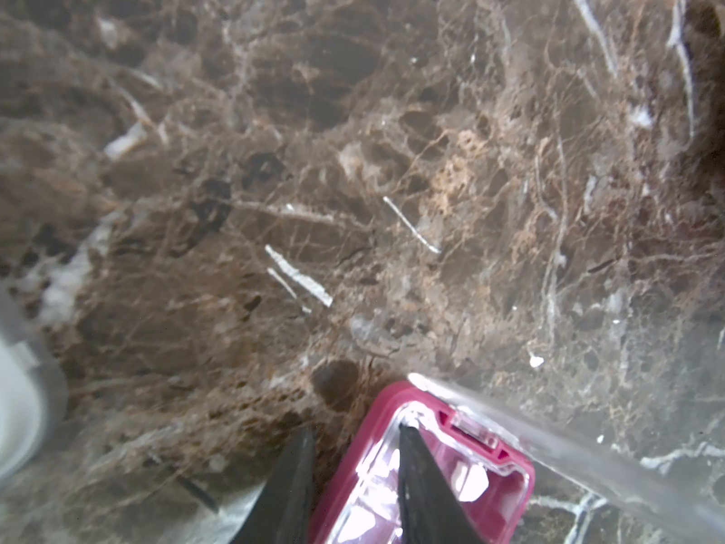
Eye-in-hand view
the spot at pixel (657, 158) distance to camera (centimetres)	15
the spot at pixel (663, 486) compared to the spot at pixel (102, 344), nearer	spot at pixel (102, 344)
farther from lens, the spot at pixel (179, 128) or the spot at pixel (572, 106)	spot at pixel (572, 106)
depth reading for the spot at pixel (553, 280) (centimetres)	13
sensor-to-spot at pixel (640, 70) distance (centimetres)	14
